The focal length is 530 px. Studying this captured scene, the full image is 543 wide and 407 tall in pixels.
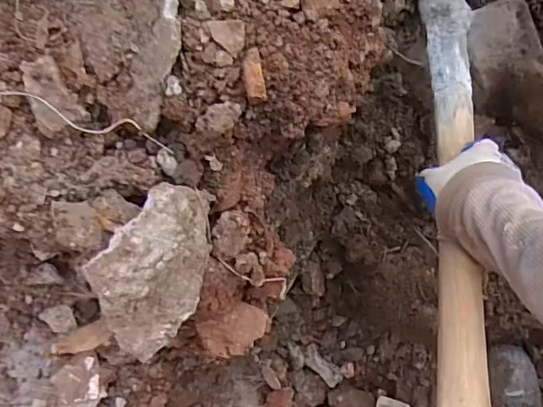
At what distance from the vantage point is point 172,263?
1.426 feet

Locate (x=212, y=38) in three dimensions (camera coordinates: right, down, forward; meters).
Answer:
(-0.045, -0.127, 0.413)

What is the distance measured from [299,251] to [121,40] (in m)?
0.372

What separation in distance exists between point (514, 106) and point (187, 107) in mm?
432

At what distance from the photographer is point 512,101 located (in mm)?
658

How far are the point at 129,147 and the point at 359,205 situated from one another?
0.343 m

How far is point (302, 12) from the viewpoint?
0.410 m

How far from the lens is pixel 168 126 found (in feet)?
1.468

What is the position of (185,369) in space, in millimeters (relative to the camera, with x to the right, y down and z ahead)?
(-105, 205, 664)

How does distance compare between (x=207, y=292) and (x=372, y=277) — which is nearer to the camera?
(x=207, y=292)

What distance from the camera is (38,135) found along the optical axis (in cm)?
45.3

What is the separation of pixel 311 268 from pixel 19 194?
383 mm

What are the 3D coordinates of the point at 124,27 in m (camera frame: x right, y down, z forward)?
(-0.114, -0.137, 0.423)

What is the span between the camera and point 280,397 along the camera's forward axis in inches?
29.56

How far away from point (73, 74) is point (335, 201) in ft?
1.219

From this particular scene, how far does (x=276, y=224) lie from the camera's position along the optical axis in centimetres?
56.4

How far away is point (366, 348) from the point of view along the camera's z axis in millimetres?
781

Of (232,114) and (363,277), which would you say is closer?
(232,114)

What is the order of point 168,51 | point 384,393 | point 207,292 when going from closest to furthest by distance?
point 168,51 < point 207,292 < point 384,393

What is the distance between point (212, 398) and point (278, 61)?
1.592ft

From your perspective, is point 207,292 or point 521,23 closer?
point 207,292

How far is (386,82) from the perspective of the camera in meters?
0.637

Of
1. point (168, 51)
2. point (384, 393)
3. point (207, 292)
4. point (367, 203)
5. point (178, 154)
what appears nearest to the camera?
point (168, 51)
